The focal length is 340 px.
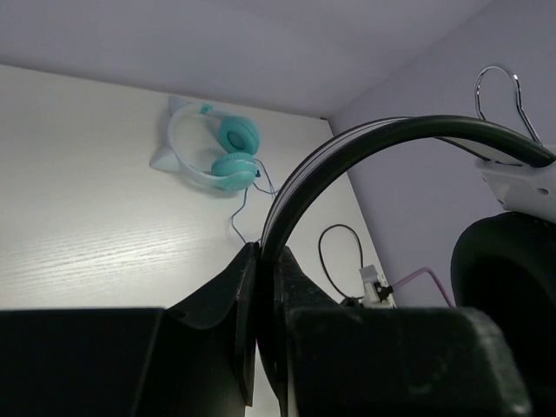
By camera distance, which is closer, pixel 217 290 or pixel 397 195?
pixel 217 290

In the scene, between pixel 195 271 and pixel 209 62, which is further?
pixel 209 62

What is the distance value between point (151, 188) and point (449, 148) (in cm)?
67.3

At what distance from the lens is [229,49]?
614mm

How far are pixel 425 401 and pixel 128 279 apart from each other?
1.723 feet

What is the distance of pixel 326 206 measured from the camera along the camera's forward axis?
87.5cm

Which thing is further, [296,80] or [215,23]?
[296,80]

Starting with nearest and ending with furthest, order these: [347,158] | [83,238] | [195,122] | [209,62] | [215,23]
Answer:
[347,158], [83,238], [215,23], [209,62], [195,122]

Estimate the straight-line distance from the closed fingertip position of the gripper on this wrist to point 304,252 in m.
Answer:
0.62

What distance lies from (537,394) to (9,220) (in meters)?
0.53

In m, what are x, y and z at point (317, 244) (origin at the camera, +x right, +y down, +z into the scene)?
(0.087, 0.073, 0.799)

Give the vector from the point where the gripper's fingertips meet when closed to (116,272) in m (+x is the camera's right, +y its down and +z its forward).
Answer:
(-0.229, 0.068, 0.336)

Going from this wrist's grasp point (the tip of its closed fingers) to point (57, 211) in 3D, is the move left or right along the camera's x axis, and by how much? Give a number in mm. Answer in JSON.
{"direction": "left", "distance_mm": 299}

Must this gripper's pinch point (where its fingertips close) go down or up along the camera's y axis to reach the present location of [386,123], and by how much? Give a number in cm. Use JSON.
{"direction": "up", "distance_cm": 4.6}

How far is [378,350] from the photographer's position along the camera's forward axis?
0.03m

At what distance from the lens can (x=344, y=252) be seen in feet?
2.82

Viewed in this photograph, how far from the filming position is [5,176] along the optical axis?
436 mm

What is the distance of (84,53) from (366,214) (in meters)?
0.76

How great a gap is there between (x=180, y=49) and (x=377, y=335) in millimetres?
642

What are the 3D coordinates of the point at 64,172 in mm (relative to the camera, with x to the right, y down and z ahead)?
(-311, -59, 485)

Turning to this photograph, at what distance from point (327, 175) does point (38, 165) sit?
500mm

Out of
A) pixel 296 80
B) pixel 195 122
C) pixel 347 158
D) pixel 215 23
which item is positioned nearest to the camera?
pixel 347 158

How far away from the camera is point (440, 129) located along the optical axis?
4.47 inches

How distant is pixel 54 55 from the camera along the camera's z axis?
19.77 inches

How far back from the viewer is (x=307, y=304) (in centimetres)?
8.1

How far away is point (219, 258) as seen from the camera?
60.7cm

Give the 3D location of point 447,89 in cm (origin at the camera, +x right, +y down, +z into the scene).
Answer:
(39.5, -29.1, 79.5)
